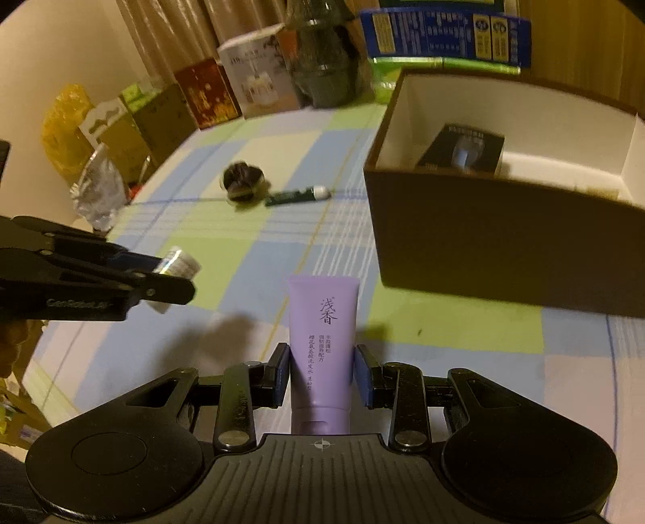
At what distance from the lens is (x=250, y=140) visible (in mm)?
510

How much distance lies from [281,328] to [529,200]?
0.689 ft

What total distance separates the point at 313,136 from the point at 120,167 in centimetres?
108.7

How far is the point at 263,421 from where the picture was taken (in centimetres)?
20.5

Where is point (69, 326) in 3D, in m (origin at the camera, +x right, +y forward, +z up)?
(-0.371, 0.329, -0.069)

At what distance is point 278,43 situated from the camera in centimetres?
42.9

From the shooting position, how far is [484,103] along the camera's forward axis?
0.29 m

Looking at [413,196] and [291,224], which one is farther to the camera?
[291,224]

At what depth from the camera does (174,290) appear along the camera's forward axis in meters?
0.19

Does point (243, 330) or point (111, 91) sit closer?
point (243, 330)

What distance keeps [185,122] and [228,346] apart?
56.15 inches

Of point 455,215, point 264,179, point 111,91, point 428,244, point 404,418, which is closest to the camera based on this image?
point 404,418

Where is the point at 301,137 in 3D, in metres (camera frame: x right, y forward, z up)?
(-0.033, 0.468, 0.238)

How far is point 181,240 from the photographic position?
37.4 centimetres

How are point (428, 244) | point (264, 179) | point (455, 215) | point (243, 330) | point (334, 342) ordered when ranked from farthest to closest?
point (264, 179)
point (243, 330)
point (428, 244)
point (455, 215)
point (334, 342)

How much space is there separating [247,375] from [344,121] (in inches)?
19.45

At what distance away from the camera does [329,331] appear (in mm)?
141

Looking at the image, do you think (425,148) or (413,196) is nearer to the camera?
(413,196)

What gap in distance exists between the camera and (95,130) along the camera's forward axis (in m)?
1.05

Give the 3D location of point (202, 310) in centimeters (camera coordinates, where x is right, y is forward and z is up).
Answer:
(-11.9, 28.7, -3.2)

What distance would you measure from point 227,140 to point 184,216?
0.23m

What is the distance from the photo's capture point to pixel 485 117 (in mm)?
301

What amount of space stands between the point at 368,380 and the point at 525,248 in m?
0.15
